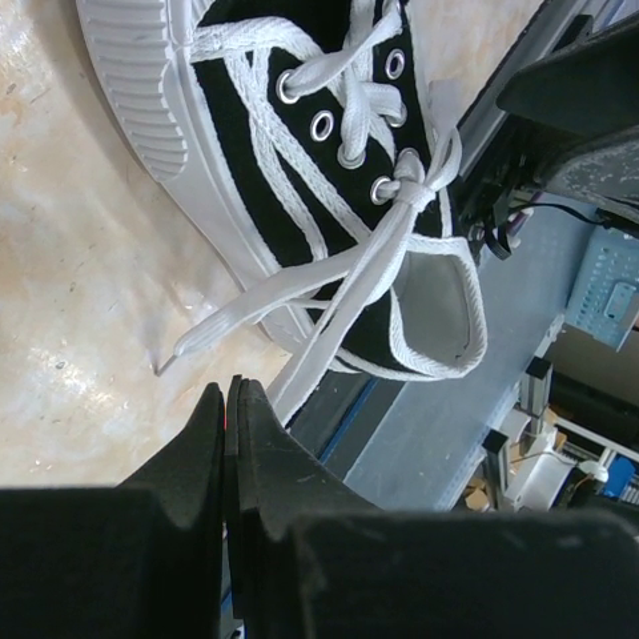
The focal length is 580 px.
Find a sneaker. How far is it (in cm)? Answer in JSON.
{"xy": [262, 92], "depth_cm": 15.6}
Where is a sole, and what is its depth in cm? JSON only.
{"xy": [137, 32], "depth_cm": 14.1}
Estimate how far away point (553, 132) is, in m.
0.396
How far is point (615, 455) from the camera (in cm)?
319.1
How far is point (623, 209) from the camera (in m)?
0.176
